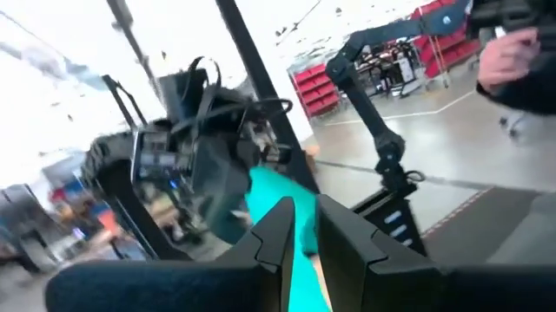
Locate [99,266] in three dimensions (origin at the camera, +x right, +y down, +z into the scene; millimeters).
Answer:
(-22, 14, 35)

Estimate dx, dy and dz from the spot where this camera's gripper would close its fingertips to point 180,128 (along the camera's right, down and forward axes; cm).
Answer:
(-12.4, -5.3, 21.3)

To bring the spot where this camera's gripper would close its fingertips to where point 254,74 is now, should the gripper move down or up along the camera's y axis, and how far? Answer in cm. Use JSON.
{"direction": "up", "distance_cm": 19.7}

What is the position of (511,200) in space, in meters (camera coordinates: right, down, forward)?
(1.400, 0.256, 1.683)

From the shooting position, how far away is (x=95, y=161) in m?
0.526

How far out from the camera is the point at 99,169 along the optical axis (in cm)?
53.1

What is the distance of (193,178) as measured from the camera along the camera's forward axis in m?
0.284

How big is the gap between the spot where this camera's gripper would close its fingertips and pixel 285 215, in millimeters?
27

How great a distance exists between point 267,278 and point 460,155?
10.167ft

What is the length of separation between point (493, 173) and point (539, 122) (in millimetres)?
957

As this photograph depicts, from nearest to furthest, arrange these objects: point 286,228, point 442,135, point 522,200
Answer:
point 286,228, point 522,200, point 442,135

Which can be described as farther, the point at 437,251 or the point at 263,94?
the point at 437,251

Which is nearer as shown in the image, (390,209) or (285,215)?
(285,215)

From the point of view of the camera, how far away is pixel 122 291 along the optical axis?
3.5cm

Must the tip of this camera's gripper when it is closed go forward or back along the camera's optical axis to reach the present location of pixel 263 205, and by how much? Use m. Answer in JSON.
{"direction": "forward", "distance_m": 0.119}

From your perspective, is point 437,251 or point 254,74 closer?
point 254,74

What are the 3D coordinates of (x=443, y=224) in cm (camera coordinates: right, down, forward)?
(102.1, 41.6, 174.2)

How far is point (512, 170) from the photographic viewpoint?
2056 mm

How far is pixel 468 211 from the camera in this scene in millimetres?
1767

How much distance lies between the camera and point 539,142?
2246 millimetres

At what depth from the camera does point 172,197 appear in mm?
2094

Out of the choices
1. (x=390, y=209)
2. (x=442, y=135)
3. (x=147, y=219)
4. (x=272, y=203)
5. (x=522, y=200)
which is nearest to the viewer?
(x=272, y=203)

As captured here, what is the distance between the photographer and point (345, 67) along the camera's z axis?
64.2 cm

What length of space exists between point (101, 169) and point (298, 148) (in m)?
0.403

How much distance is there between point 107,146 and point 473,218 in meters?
1.921

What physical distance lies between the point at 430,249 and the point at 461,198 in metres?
0.652

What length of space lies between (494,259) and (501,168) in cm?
206.4
